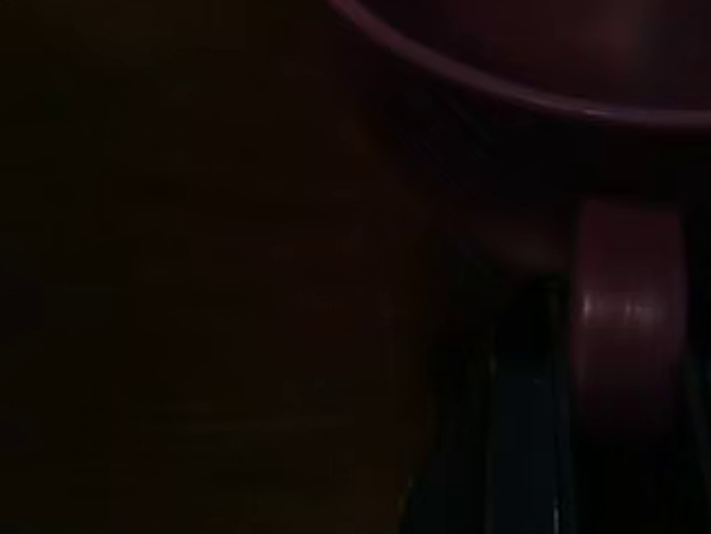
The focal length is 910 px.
When the surface at [633, 304] and the surface at [505, 243] are compared by camera distance, the farther is the surface at [505, 243].
The surface at [481, 113] sits 9.2 centimetres from the camera.
The surface at [411, 523] is at a depth of 7.8 centimetres.
Seen from the camera, the surface at [474, 422] lies at a depth of 8.6 centimetres.
